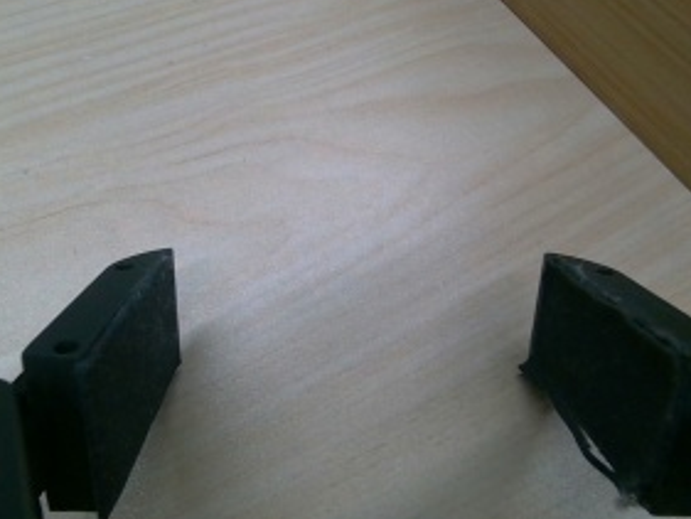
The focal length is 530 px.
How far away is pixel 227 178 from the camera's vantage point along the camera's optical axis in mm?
123

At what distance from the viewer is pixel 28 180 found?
4.70 inches

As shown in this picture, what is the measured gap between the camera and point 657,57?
0.404 feet

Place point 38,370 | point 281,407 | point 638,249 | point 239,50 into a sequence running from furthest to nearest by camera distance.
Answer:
1. point 239,50
2. point 638,249
3. point 281,407
4. point 38,370

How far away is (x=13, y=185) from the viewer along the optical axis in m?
0.119

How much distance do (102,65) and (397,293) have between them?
101 millimetres

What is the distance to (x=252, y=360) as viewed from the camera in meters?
0.102

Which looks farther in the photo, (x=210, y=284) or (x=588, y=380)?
(x=210, y=284)

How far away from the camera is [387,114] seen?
0.136 metres

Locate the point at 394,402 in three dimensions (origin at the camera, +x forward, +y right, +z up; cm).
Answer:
(10.0, 0.9, -2.7)

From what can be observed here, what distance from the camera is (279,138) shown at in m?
0.129

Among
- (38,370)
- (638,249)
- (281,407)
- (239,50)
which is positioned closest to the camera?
(38,370)

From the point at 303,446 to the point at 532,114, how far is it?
0.325ft

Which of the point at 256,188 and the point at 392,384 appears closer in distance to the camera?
the point at 392,384

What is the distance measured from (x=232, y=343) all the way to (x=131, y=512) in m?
0.034

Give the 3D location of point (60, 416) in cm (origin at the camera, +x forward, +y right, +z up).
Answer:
(6.0, -3.4, -1.9)

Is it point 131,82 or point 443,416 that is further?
point 131,82

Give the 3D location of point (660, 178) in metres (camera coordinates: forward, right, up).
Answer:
(0.130, 0.074, 0.019)

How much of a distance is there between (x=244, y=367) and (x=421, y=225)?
50 millimetres

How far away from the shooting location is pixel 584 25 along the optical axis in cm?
13.7

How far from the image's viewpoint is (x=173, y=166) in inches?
4.88

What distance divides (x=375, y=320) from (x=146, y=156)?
67 mm
